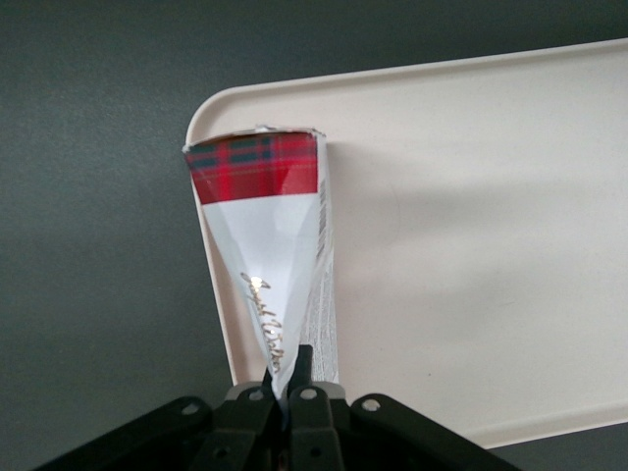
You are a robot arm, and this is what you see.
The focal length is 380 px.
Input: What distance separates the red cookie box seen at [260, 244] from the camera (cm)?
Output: ~12.2 centimetres.
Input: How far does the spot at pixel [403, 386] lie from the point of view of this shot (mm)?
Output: ~271 millimetres.
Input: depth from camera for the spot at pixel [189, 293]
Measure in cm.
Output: ~24.6 centimetres.
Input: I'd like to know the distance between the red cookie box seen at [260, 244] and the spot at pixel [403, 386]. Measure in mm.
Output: ~198 millimetres.
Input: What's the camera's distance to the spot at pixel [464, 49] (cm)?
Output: ~23.0 centimetres.
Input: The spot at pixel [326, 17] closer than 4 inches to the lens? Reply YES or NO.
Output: NO.
